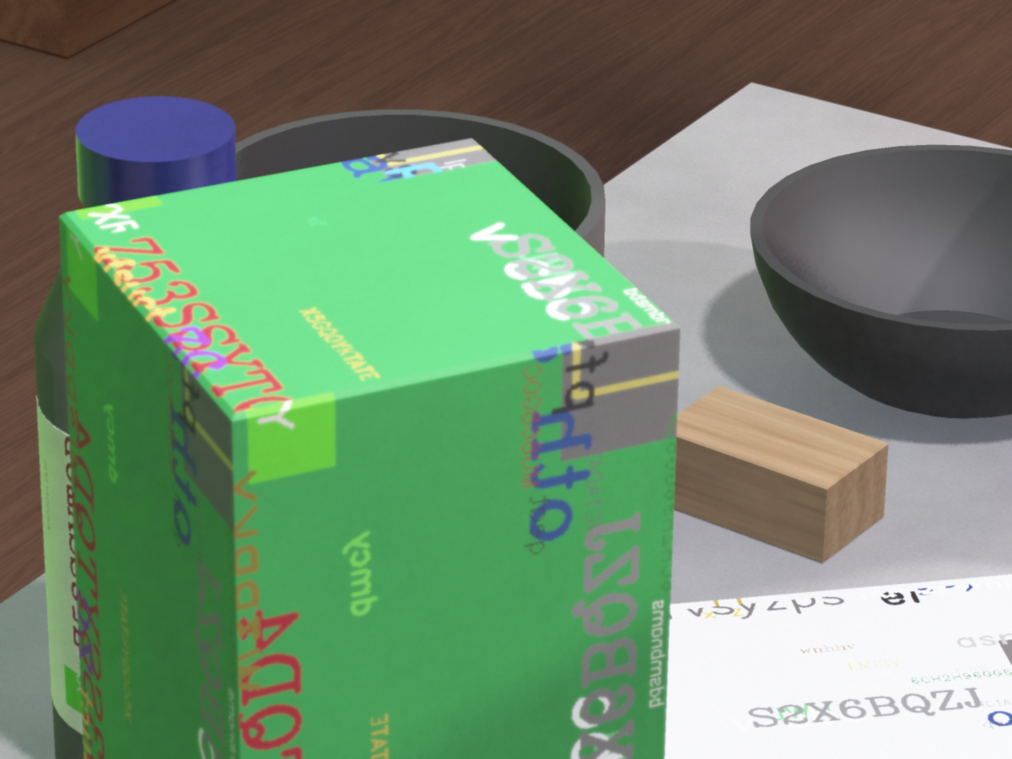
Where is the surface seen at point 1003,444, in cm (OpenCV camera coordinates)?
(11.7, 1.5, 93.4)

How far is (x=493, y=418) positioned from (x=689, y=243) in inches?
19.32

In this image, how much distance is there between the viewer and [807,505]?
2.888ft

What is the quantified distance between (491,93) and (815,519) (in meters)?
1.74

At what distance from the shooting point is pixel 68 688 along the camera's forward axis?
31.13 inches

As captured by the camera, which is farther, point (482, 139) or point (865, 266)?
point (865, 266)

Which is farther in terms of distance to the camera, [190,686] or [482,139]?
[482,139]

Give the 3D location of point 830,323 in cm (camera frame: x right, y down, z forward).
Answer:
(7.5, -1.3, 91.8)

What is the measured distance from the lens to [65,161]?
250.6cm

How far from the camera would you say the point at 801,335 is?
0.93m

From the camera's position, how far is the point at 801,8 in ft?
8.99

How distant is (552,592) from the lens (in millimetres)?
558

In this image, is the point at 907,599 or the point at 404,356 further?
the point at 907,599

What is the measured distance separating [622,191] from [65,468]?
31.9 cm

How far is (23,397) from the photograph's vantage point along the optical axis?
2.23 meters

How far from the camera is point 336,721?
0.55 meters

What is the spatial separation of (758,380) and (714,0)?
181.2 cm
